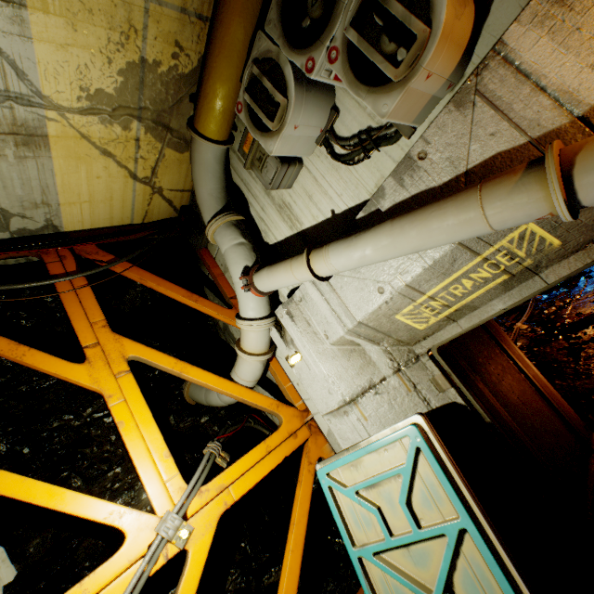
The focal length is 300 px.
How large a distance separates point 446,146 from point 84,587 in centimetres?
529

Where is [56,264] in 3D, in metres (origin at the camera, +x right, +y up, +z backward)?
(-3.69, 0.49, -4.55)

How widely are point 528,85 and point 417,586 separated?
4.30 meters

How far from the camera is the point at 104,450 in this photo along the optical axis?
491cm

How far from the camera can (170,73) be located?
3873mm

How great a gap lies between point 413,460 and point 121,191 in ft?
18.5

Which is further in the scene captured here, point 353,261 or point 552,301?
point 552,301

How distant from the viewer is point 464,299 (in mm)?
2912

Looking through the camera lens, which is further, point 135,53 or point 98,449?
point 98,449

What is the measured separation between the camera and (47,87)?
10.8 feet

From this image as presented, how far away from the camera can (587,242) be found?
7.45 ft

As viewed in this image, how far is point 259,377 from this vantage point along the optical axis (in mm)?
4902

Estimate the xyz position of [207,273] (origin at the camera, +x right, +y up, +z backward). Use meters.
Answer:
(-1.93, 0.51, -6.40)

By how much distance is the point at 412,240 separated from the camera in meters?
2.37

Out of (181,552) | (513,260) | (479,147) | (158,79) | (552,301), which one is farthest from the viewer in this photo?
(552,301)

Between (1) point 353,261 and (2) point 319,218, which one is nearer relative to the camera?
(1) point 353,261

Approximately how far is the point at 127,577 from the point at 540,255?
200 inches

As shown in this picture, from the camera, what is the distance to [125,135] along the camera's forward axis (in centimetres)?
420

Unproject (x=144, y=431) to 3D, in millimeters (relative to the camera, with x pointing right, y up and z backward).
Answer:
(-2011, -1767, -3912)

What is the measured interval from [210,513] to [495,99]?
16.6 ft

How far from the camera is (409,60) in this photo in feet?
6.60

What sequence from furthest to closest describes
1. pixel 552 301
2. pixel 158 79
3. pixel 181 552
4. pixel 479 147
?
pixel 552 301 → pixel 181 552 → pixel 158 79 → pixel 479 147

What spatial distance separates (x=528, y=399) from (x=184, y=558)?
220 inches
